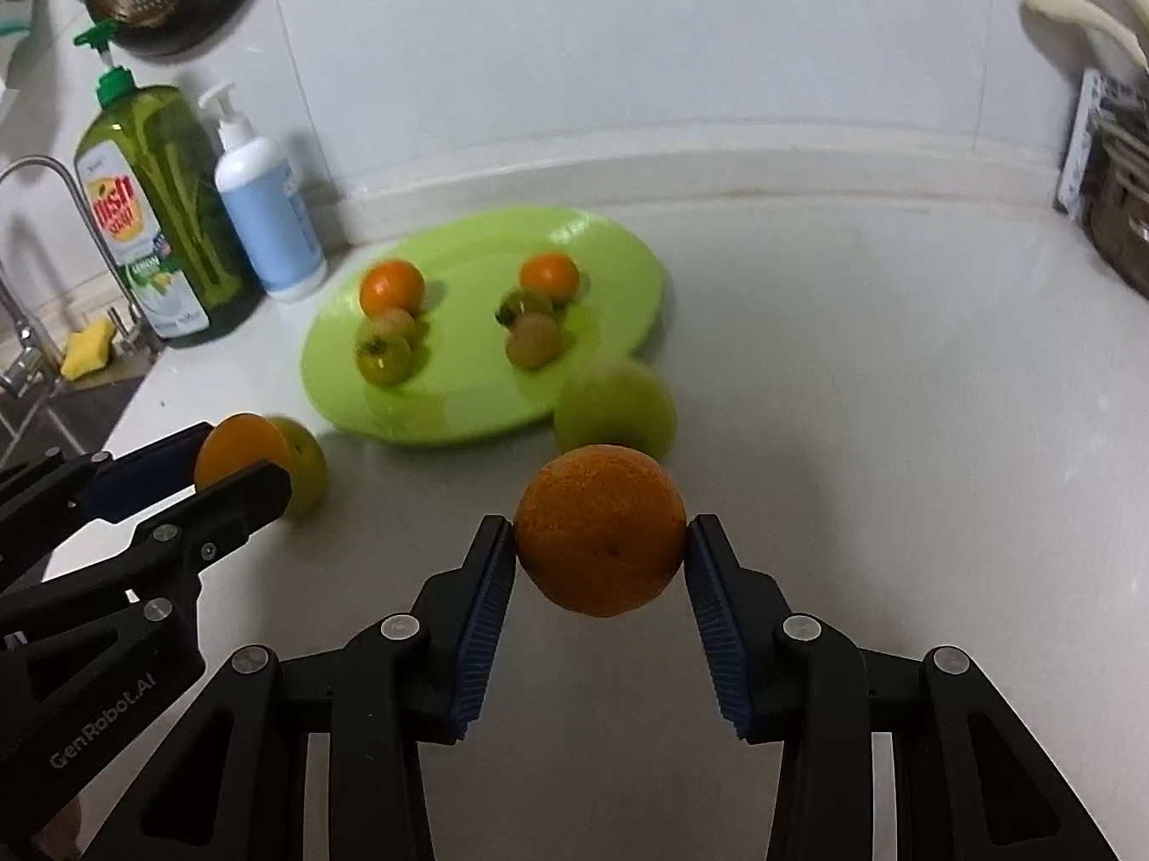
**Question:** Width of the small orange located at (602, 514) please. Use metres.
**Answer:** 0.039

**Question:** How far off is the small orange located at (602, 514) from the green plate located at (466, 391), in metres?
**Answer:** 0.170

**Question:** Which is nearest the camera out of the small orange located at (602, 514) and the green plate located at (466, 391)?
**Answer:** small orange

